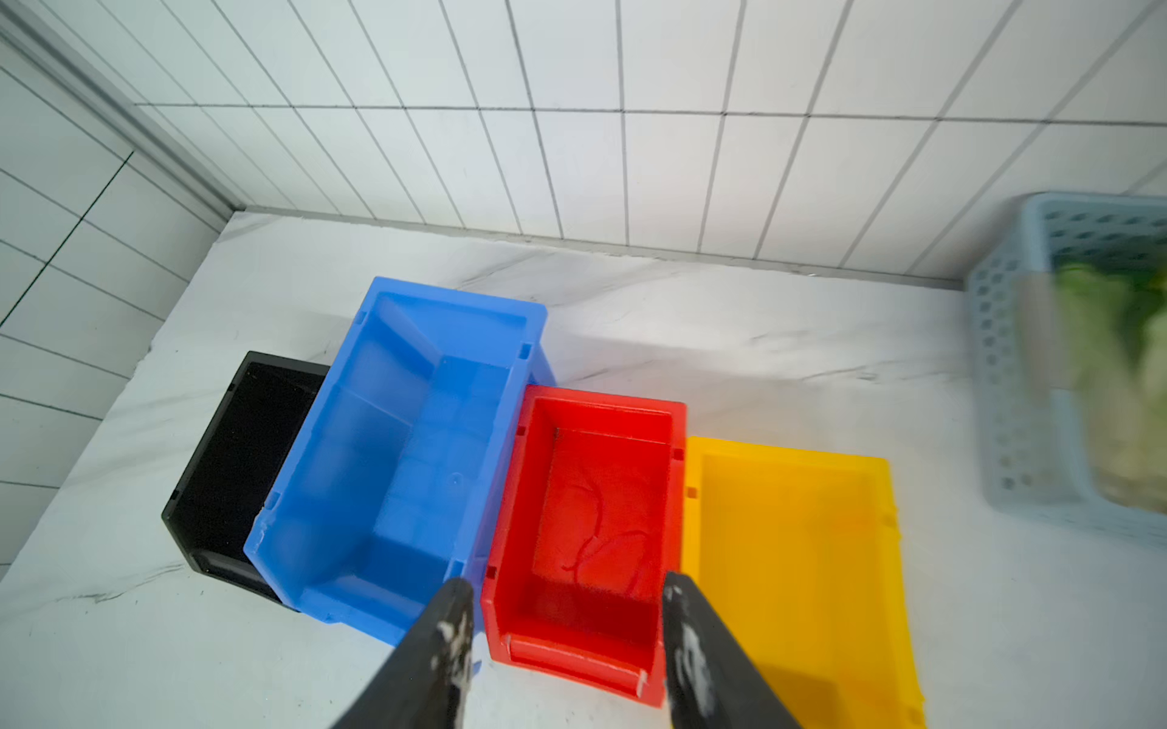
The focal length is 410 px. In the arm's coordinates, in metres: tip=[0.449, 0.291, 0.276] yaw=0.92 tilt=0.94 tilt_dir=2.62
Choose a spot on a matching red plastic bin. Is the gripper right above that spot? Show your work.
Matching red plastic bin: pixel (585, 550)
Going straight down, the gripper lands at: (619, 589)
Error right in the picture: about -0.026 m
Error up in the picture: about 0.026 m
Picture right, in the arm's axes = (cos(yaw), sin(yaw)) = (cos(0.92), sin(0.92)) = (0.606, 0.796)
Picture up, in the arm's axes = (-sin(yaw), cos(yaw)) = (-0.796, 0.606)
Move = error right * picture right + error up * picture up = -0.026 * (0.606, 0.796) + 0.026 * (-0.796, 0.606) = (-0.036, -0.005) m
New position = tip + move = (0.449, 0.291) + (-0.036, -0.005) = (0.413, 0.286) m
Distance to move = sqrt((-0.036)^2 + (-0.005)^2) = 0.036 m
Lined up (within 0.02 m)? 0.036 >= 0.02, so no
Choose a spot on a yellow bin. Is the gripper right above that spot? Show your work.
Yellow bin: pixel (792, 533)
Going straight down, the gripper lands at: (619, 589)
Error right in the picture: about 0.133 m
Error up in the picture: about 0.037 m
Picture right, in the arm's axes = (cos(yaw), sin(yaw)) = (cos(0.92), sin(0.92)) = (0.606, 0.796)
Picture up, in the arm's axes = (-sin(yaw), cos(yaw)) = (-0.796, 0.606)
Move = error right * picture right + error up * picture up = 0.133 * (0.606, 0.796) + 0.037 * (-0.796, 0.606) = (0.051, 0.128) m
New position = tip + move = (0.449, 0.291) + (0.051, 0.128) = (0.500, 0.419) m
Distance to move = sqrt(0.051^2 + 0.128^2) = 0.138 m
Lined up (within 0.02 m)? 0.138 >= 0.02, so no
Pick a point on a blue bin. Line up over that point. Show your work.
Blue bin: pixel (374, 522)
Going straight down, the gripper lands at: (619, 589)
Error right in the picture: about -0.218 m
Error up in the picture: about 0.047 m
Picture right, in the arm's axes = (cos(yaw), sin(yaw)) = (cos(0.92), sin(0.92)) = (0.606, 0.796)
Picture up, in the arm's axes = (-sin(yaw), cos(yaw)) = (-0.796, 0.606)
Move = error right * picture right + error up * picture up = -0.218 * (0.606, 0.796) + 0.047 * (-0.796, 0.606) = (-0.170, -0.145) m
New position = tip + move = (0.449, 0.291) + (-0.170, -0.145) = (0.279, 0.146) m
Distance to move = sqrt((-0.170)^2 + (-0.145)^2) = 0.223 m
Already lined up (within 0.02 m)? 0.223 >= 0.02, so no
